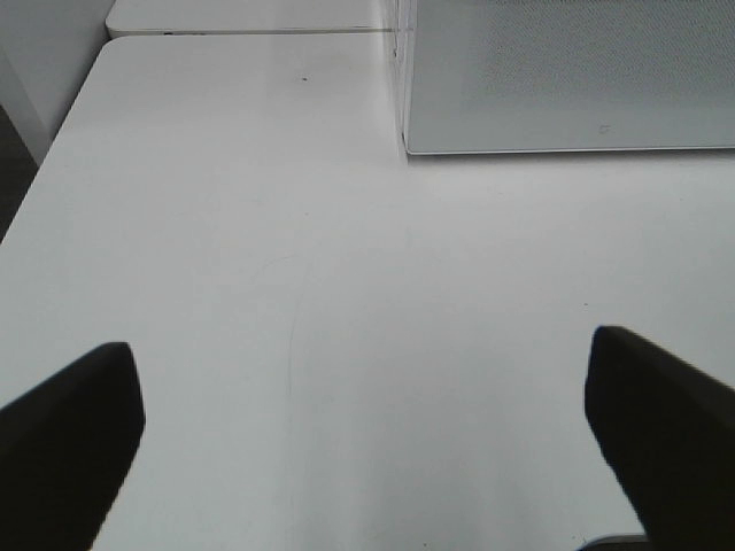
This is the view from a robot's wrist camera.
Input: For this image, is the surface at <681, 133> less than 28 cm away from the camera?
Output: No
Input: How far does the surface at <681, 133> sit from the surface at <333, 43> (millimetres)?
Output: 392
